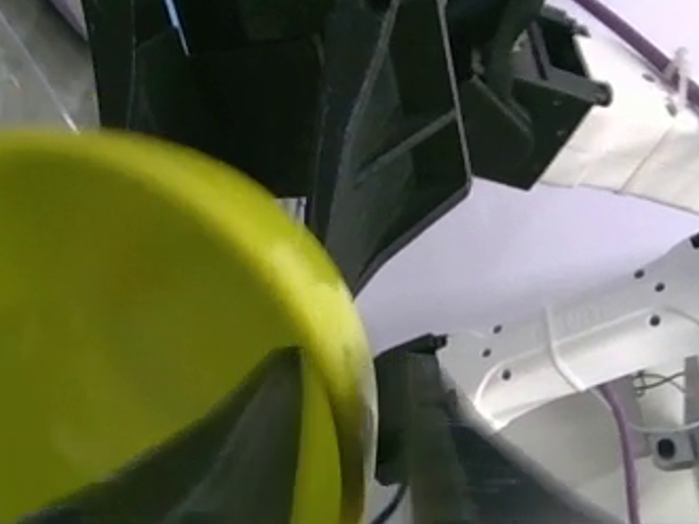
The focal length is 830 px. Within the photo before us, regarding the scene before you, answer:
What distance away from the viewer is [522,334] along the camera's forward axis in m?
0.545

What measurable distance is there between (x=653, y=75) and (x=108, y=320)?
29.1 cm

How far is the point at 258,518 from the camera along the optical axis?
0.106m

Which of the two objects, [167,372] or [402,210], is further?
[402,210]

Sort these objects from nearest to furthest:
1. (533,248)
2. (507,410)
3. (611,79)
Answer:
(611,79) → (507,410) → (533,248)

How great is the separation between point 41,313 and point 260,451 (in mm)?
98

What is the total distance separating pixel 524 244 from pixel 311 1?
2.212 feet

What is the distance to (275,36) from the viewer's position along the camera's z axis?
24.3 cm

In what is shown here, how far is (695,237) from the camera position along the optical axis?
1.649 ft

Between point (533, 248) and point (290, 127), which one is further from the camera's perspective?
point (533, 248)

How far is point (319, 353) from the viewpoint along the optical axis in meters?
0.143

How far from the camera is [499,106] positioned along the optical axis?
0.323 meters

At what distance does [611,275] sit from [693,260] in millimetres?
413

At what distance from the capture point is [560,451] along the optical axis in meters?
1.225

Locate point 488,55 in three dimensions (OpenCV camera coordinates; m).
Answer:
(0.054, -0.079, 0.317)

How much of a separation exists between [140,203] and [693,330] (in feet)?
1.347

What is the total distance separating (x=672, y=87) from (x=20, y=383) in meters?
0.312

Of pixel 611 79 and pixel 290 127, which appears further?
pixel 611 79

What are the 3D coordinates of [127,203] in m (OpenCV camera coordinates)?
(-0.043, -0.011, 0.163)

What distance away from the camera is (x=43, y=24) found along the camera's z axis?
18.97 inches

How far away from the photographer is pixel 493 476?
0.088 metres

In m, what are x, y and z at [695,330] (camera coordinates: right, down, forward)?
(0.208, 0.041, 0.486)

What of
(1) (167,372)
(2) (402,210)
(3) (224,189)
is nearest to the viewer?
(3) (224,189)
